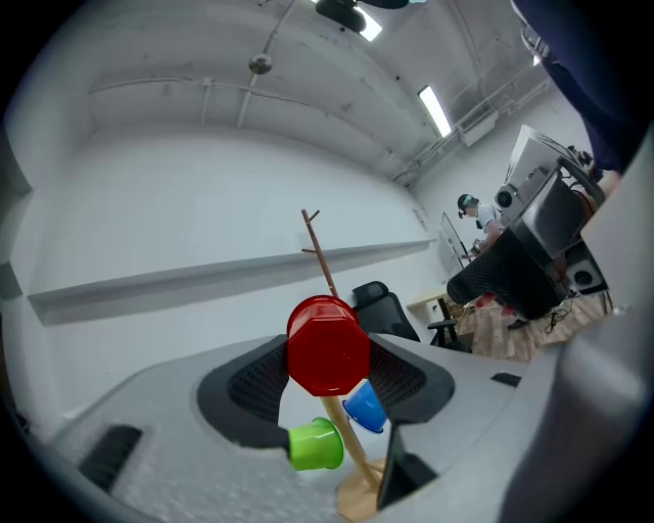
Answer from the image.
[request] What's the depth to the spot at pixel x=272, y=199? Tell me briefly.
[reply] Relative to the camera, the spot at pixel x=272, y=199 sits at a depth of 109.8 cm.
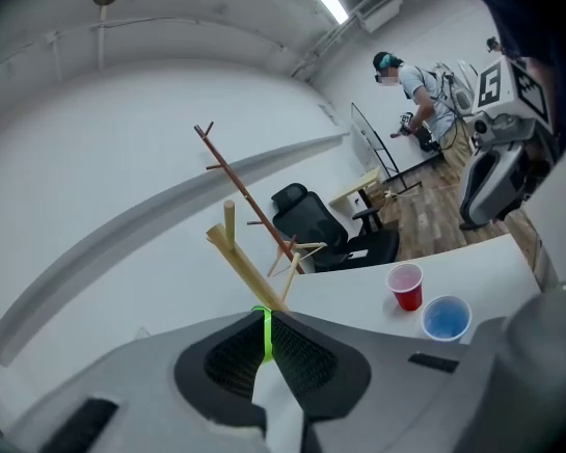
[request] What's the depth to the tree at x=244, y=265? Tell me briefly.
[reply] Relative to the camera, the tree at x=244, y=265 sits at a depth of 16.5 cm.
